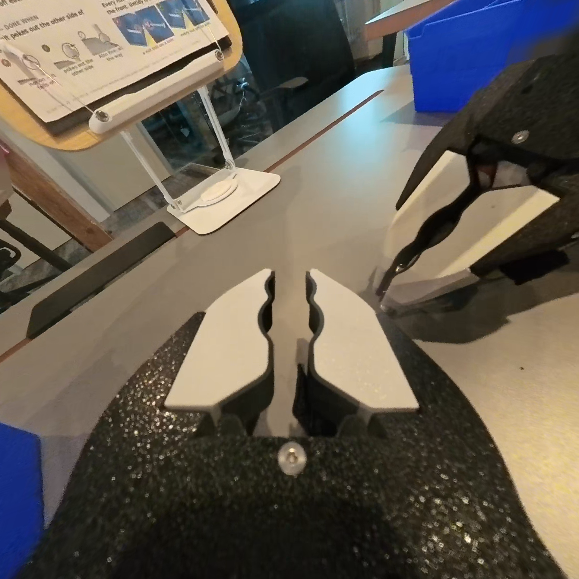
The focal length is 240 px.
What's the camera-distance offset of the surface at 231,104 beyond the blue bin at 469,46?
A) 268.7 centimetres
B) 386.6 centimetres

A

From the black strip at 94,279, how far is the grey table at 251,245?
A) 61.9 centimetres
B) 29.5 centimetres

B

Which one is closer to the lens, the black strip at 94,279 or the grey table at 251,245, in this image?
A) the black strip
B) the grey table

B

